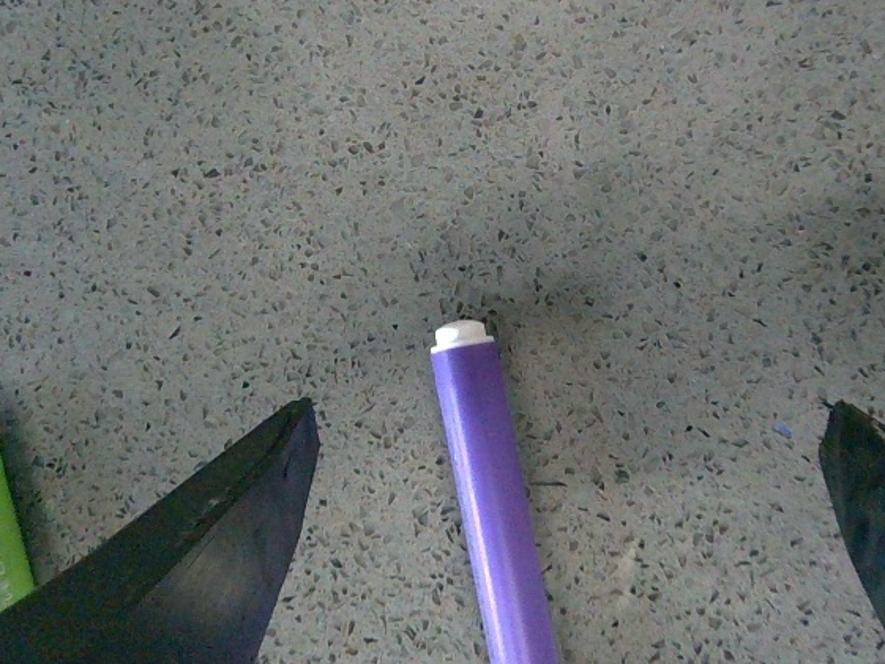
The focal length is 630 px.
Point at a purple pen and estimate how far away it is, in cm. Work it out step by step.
Position in the image: (464, 355)
Opposite edges: (462, 501), (524, 489)
Size in the image = sqrt((524 - 462)^2 + (501 - 489)^2) = 63 px
Physical size ≈ 1.4 cm
Distance = focal length * physical size / size in the image = 630 * 1.4 / 63 = 14.0 cm
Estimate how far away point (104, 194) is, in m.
0.167
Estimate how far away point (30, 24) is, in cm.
17.6
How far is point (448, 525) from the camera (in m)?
0.149
